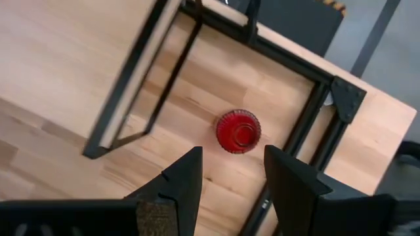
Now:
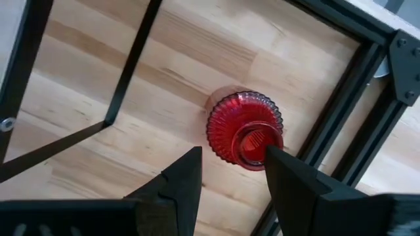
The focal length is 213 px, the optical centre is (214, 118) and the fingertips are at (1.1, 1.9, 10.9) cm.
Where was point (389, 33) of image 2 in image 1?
[330, 77]
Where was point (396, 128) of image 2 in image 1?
[343, 139]
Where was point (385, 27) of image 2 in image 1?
[327, 73]
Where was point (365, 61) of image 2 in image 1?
[317, 95]
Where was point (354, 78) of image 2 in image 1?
[311, 105]
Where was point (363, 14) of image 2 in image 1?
[313, 66]
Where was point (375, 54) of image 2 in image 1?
[323, 90]
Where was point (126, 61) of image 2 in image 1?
[163, 92]
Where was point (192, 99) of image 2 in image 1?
[204, 117]
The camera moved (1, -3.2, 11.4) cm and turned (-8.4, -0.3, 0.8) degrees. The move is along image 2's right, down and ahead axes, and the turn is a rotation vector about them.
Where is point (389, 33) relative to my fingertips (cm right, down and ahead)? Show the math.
In image 1: (330, 77)
Lens distortion: small
Without the rotation = (330, 77) rotated by (8.4, 0.3, -0.8) degrees = (335, 42)
Disparity in x = 335 - 389 = -54 px
Pixels from centre = 335 - 214 = 121 px
Depth = (focal length × move right - pixels from centre × move ahead) / disparity = (213 × 1 - 121 × 11.4) / (-54) = (213 - 1379.4) / (-54) = -1166.4 / (-54) = 21.6 cm
Right of the camera ≈ 18.0 cm
Down from the camera ≈ -8.8 cm
From the fingertips = (right, down, depth) - fingertips = (18.0, -8.8, 21.6) - (1.1, 1.9, 10.9) = (16.9, -10.7, 10.7) cm
Would closing now pinch that exact spot? no
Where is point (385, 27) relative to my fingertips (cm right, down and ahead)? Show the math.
In image 1: (327, 73)
Lens distortion: small
Without the rotation = (327, 73) rotated by (8.4, 0.3, -0.8) degrees = (333, 37)
Disparity in x = 333 - 385 = -52 px
Pixels from centre = 333 - 214 = 119 px
Depth = (focal length × move right - pixels from centre × move ahead) / disparity = (213 × 1 - 119 × 11.4) / (-52) = (213 - 1356.6) / (-52) = -1143.6 / (-52) = 22.0 cm
Right of the camera ≈ 18.0 cm
Down from the camera ≈ -9.6 cm
From the fingertips = (right, down, depth) - fingertips = (18.0, -9.6, 22.0) - (1.1, 1.9, 10.9) = (16.9, -11.5, 11.1) cm
Would closing now pinch that exact spot? no
